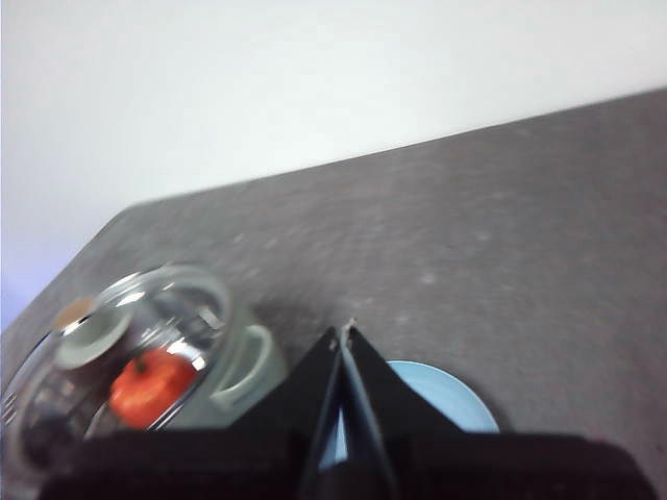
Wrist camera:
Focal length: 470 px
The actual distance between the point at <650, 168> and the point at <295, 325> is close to 0.451 metres.
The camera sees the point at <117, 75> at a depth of 0.845 metres.
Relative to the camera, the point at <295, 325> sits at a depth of 0.565 metres.
